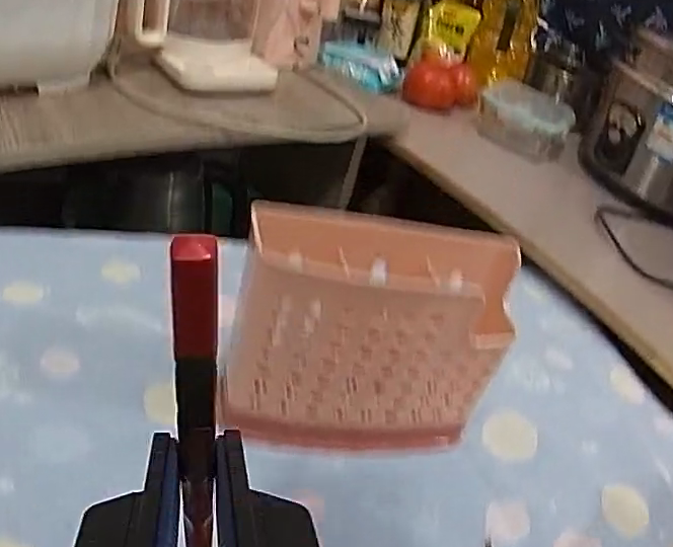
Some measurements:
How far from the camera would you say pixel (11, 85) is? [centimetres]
62.4 centimetres
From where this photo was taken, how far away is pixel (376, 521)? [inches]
15.2 inches
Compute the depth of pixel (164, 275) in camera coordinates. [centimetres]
53.7 centimetres
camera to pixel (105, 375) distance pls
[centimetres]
42.2 centimetres
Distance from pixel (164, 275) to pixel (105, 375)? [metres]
0.137 metres
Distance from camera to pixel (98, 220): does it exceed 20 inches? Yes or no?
Yes
